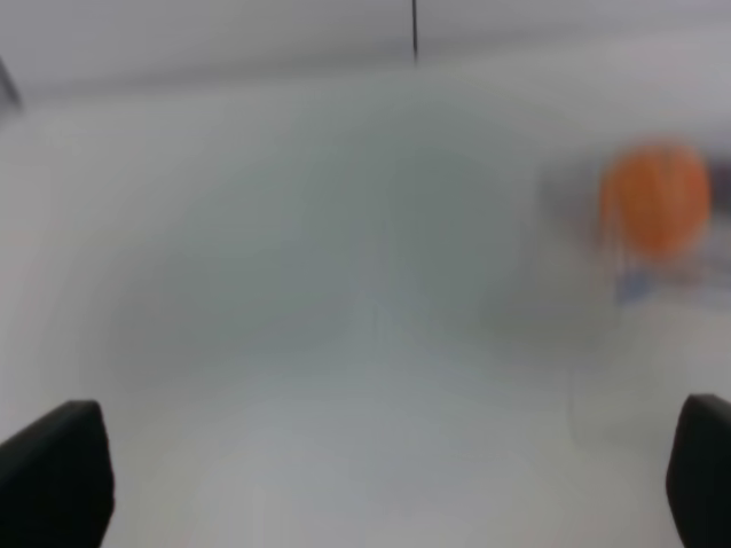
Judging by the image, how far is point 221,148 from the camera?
0.62 meters

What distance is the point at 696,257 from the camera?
503 millimetres

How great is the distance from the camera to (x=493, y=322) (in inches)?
19.33

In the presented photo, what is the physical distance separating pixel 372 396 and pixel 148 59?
0.45 metres

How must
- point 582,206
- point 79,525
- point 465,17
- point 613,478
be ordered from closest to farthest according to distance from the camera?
point 79,525
point 613,478
point 582,206
point 465,17

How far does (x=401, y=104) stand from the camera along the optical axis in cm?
62.7

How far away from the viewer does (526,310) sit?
49.3cm

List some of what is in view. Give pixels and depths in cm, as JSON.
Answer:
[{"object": "orange fruit", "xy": [654, 196], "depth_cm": 45.3}]

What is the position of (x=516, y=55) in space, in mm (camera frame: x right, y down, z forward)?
(140, -202, 648)

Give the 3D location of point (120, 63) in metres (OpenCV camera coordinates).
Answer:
(-0.247, -0.212, 0.712)

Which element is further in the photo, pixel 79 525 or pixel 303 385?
pixel 303 385

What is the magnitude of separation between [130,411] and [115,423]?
0.040 ft

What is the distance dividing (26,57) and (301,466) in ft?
1.71

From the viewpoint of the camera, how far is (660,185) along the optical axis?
451mm

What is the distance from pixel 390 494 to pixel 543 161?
0.981ft

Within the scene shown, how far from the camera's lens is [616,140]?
57.9 cm

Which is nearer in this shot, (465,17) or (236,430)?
(236,430)

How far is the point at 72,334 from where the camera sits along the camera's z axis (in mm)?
521
